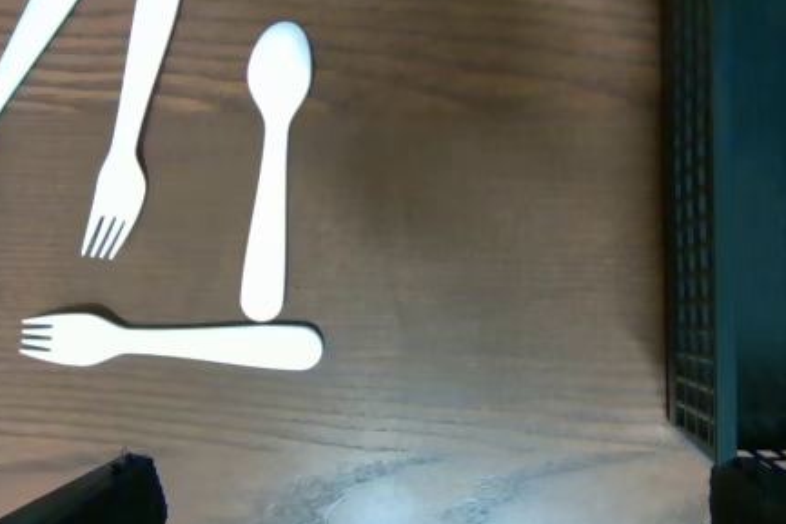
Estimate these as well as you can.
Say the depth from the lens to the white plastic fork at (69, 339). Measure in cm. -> 30.7
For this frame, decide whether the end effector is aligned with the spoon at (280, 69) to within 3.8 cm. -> no
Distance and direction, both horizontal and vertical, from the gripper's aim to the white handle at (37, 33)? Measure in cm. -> left: 21.1, then up: 5.3
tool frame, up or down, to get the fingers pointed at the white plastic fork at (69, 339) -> down
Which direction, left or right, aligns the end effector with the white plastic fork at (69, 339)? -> left
